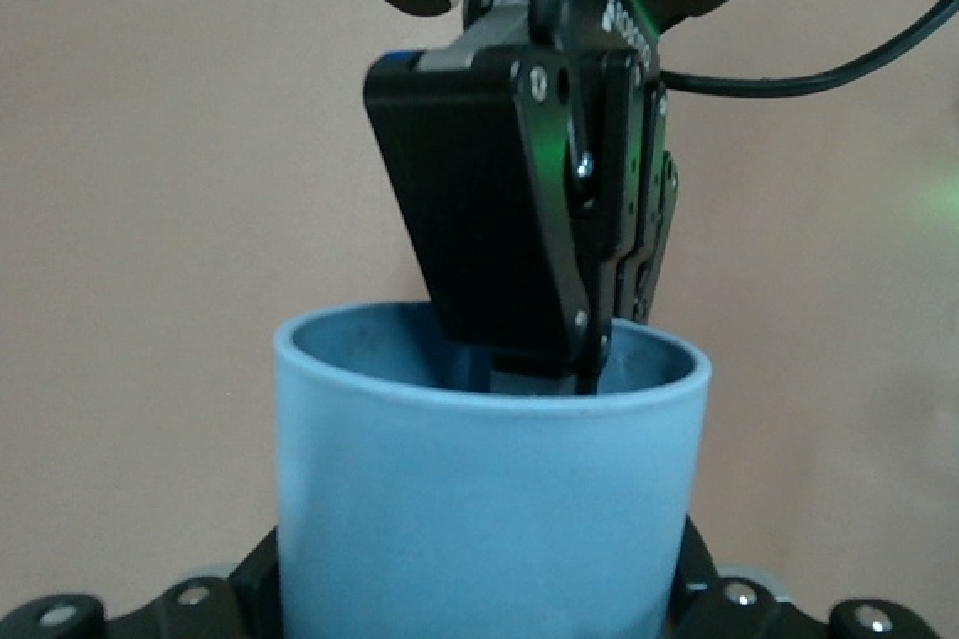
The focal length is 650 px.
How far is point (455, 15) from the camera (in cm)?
59.2
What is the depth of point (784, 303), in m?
0.62
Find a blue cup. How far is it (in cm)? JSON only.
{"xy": [478, 540], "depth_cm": 8.8}
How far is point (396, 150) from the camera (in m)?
0.11
